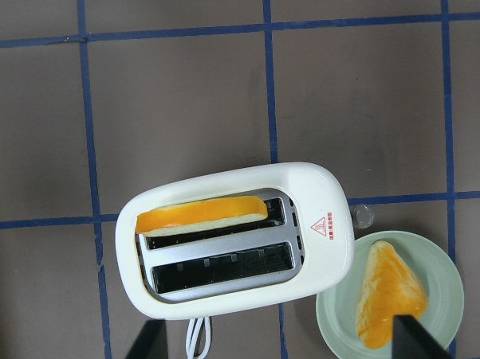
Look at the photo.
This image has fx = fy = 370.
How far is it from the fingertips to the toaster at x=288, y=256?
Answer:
192 mm.
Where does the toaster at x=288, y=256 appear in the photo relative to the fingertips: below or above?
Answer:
Above.
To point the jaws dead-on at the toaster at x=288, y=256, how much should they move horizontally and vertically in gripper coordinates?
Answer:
24 mm right and 25 mm down.
